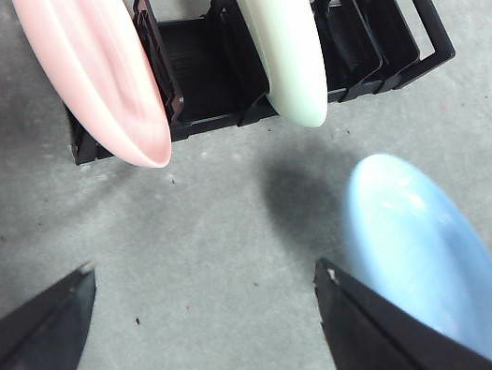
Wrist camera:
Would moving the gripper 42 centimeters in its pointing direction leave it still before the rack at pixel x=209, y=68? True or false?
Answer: False
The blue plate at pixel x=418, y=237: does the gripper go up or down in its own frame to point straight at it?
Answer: To aim directly at the blue plate at pixel x=418, y=237, the end effector must shift, in its own frame, down.
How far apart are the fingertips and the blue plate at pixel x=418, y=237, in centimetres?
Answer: The blue plate at pixel x=418, y=237 lies roughly 33.1 centimeters from the fingertips.
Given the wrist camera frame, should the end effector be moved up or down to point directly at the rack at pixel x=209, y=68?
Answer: From the wrist cam's viewpoint, getting the tool on the rack at pixel x=209, y=68 means going up.
